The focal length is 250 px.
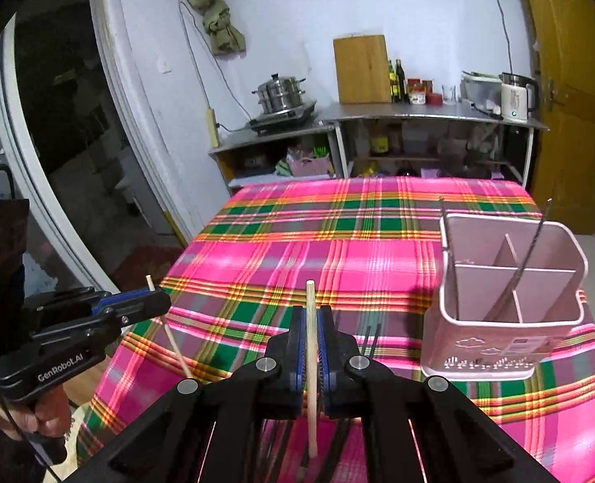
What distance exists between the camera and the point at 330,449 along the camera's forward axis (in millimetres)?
183

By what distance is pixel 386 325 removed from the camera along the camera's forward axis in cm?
27.9

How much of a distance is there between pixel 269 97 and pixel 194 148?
1.642ft

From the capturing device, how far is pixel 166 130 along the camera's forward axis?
1.080 m

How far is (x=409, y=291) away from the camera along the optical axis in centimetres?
30.4

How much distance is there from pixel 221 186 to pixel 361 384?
1590 millimetres

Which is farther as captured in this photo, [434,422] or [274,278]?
[274,278]

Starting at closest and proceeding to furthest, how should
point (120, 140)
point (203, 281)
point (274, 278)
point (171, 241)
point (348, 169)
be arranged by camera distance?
point (274, 278) < point (203, 281) < point (348, 169) < point (171, 241) < point (120, 140)

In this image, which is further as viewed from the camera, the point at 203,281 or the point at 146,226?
the point at 146,226

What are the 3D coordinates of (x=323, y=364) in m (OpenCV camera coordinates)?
(0.009, 0.042, 0.079)

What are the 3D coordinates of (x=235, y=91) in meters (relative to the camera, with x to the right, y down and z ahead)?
(-0.452, -1.066, 1.532)

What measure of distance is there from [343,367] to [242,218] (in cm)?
52.5

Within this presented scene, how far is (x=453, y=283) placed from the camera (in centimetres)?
17.9

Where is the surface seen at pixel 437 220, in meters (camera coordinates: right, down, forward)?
(0.249, -0.040, 0.401)

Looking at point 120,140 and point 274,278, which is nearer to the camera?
point 274,278

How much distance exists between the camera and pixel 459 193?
1.486 feet

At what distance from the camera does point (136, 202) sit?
207.6 cm

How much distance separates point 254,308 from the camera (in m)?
0.357

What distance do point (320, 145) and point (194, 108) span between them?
747 mm

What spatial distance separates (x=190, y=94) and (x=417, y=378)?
5.040 feet

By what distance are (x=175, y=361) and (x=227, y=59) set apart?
6.032 ft

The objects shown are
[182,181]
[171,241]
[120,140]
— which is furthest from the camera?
[120,140]

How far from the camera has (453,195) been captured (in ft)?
1.482
